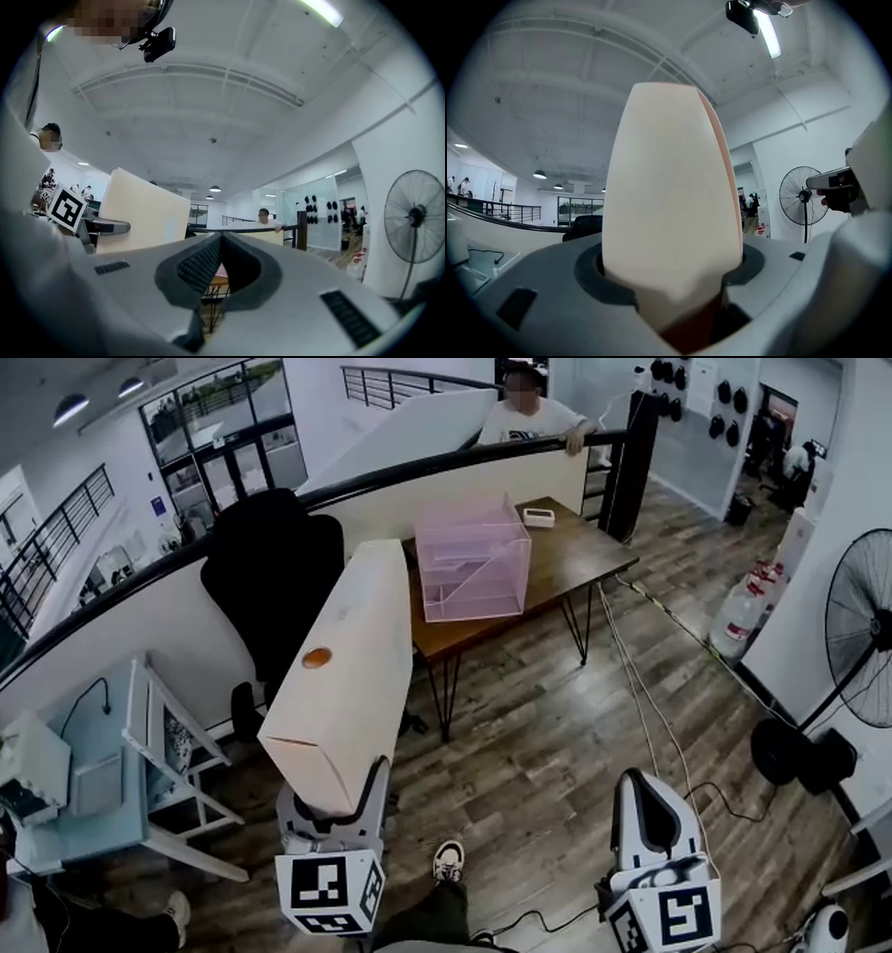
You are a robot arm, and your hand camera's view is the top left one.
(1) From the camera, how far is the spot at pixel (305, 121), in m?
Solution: 1.674 m
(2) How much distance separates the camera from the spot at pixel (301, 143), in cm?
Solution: 183.6 cm
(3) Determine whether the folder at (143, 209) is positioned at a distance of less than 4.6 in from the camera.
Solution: no
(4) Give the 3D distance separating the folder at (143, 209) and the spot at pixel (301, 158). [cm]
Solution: 249.7 cm
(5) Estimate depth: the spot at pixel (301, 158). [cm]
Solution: 184.3 cm
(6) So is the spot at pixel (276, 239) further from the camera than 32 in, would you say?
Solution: yes
